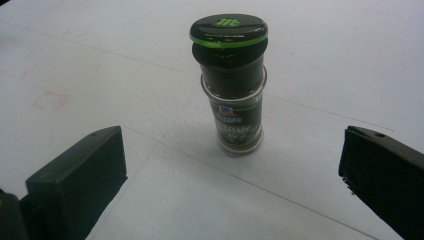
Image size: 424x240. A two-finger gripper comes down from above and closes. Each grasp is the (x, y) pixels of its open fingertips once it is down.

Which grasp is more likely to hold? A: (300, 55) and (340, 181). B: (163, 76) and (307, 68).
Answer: B

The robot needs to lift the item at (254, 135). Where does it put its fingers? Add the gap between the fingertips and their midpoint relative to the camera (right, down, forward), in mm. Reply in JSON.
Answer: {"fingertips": [[181, 73], [284, 60]], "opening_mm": 64, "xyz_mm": [12, -32, 134]}

